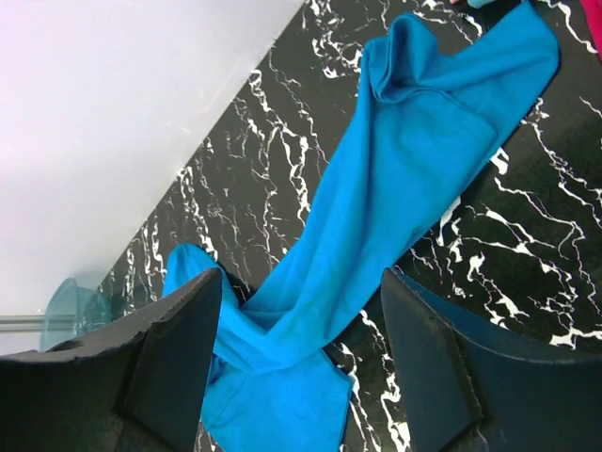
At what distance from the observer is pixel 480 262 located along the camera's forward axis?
0.936 feet

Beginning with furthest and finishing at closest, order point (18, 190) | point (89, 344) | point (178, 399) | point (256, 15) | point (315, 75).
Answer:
point (18, 190) > point (256, 15) > point (315, 75) > point (178, 399) > point (89, 344)

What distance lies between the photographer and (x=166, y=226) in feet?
2.171

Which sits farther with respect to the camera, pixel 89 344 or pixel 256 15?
pixel 256 15

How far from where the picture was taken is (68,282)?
0.781 m

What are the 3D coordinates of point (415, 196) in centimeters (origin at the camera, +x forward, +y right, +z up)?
(30.3, 9.1, 2.8)

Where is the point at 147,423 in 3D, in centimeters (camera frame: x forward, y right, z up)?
(7.8, -3.4, -4.1)

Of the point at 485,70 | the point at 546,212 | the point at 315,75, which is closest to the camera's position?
the point at 546,212

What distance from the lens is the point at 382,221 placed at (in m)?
0.323

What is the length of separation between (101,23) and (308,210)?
1.076ft

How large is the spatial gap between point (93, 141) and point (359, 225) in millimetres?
448

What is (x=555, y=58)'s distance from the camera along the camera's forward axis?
0.265m

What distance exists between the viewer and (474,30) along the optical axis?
31.9 cm

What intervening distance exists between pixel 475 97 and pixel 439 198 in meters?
0.088

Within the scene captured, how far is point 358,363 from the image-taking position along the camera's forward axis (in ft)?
1.133

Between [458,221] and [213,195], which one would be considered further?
[213,195]

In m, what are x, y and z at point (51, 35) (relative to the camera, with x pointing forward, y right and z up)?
(0.420, -0.292, 0.224)

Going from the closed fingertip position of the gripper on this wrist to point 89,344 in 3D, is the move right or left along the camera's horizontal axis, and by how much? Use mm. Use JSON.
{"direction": "left", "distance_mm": 43}

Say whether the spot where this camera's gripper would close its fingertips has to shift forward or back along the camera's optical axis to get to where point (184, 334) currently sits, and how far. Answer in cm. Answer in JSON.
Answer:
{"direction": "back", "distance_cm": 4.7}

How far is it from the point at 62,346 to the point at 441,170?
0.280 meters

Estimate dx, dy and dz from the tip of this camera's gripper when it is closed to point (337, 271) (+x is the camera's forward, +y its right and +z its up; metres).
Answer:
(0.180, 0.031, -0.018)

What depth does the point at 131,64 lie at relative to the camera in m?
0.478

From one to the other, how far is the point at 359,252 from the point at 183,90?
0.378m

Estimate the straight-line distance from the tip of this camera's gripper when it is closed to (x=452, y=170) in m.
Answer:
0.196

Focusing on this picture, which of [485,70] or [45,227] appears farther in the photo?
[45,227]

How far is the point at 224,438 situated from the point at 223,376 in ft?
0.240

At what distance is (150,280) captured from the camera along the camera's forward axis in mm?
675
